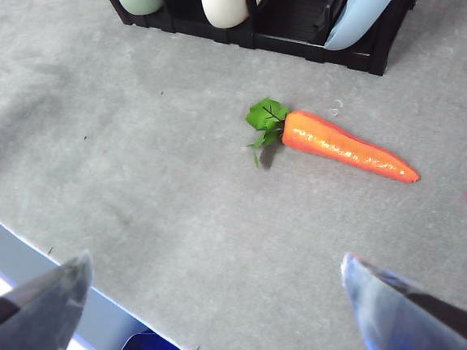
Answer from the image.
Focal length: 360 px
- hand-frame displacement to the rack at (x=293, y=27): 3.7 inches to the right; 3.9 inches up; 15.8 inches forward
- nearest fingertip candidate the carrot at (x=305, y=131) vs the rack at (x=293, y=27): carrot
